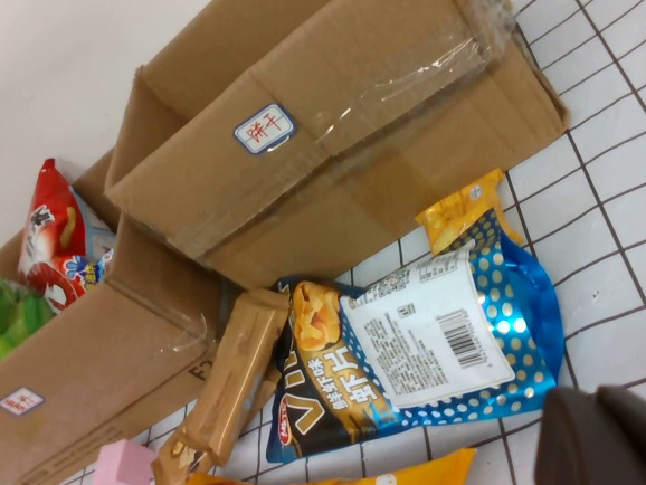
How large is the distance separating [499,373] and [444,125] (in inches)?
6.79

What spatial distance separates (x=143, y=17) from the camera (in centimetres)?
57.6

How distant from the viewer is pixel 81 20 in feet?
1.884

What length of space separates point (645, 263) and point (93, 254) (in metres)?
0.439

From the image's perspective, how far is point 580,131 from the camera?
472mm

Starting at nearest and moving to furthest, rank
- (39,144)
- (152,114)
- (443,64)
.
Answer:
(443,64)
(152,114)
(39,144)

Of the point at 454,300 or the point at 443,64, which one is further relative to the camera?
the point at 443,64

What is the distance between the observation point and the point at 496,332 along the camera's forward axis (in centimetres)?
36.8

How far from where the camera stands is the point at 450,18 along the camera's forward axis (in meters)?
0.401

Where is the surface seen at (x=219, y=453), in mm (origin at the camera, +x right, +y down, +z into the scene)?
(-74, 152, 487)

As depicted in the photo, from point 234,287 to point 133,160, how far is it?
14.1 cm

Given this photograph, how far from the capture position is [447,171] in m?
0.485

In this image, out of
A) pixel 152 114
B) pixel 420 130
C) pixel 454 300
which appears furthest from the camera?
pixel 152 114

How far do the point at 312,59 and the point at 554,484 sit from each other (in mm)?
336

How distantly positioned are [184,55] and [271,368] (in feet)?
0.919

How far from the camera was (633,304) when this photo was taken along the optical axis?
0.371 m

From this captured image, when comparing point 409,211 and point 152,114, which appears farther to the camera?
point 152,114

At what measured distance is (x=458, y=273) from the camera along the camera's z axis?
0.381 meters

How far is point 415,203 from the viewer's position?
505 mm

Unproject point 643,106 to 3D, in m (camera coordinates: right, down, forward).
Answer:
(0.208, -0.088, 0.447)

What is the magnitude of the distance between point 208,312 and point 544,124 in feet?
0.970

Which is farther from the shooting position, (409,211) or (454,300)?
(409,211)

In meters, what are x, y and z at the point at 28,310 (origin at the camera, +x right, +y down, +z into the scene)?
(-0.267, 0.061, 0.616)
